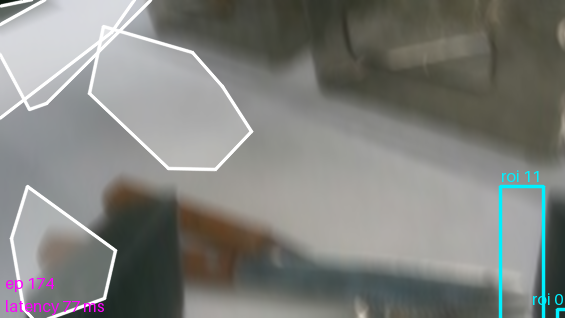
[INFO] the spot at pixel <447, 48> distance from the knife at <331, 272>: 185 mm
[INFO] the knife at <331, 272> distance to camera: 205 mm
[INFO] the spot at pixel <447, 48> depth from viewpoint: 327 mm
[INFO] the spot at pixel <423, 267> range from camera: 211 mm
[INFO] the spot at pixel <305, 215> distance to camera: 248 mm
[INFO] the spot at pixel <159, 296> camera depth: 87 mm
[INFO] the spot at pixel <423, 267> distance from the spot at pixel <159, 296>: 148 mm
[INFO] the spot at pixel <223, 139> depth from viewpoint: 309 mm
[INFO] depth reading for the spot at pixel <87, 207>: 283 mm
